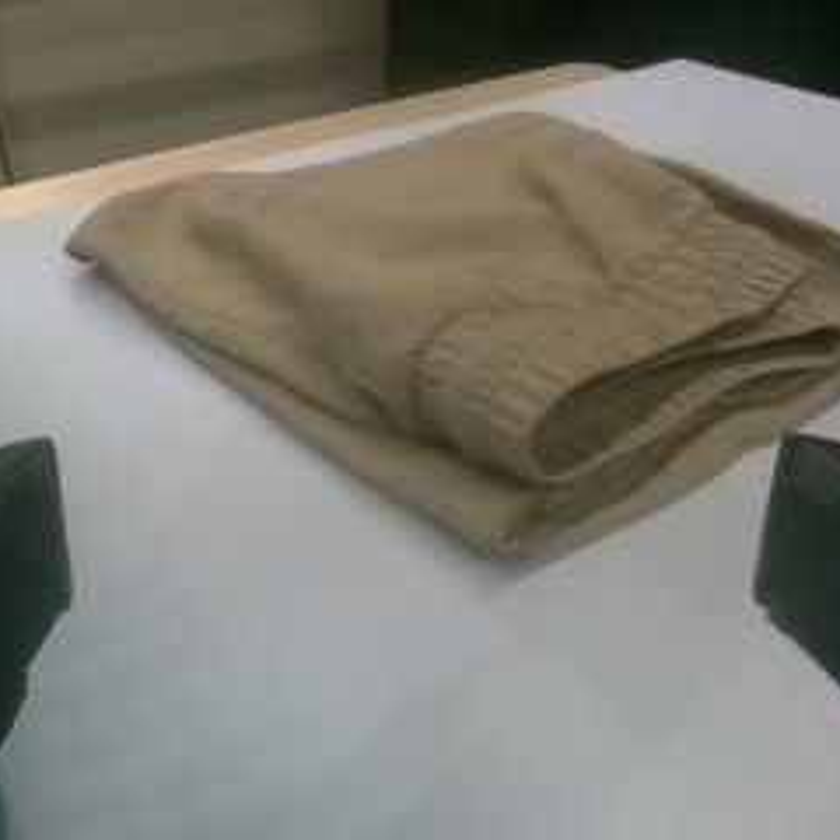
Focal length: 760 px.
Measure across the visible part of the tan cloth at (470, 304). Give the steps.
Real size ≈ 26.0 cm
Opposite edges: (193, 179), (764, 437)
Size in pixels = √((764 − 193)² + (437 − 179)²) = 627 px
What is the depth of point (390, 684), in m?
0.187
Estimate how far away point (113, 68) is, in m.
1.456
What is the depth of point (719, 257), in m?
0.297
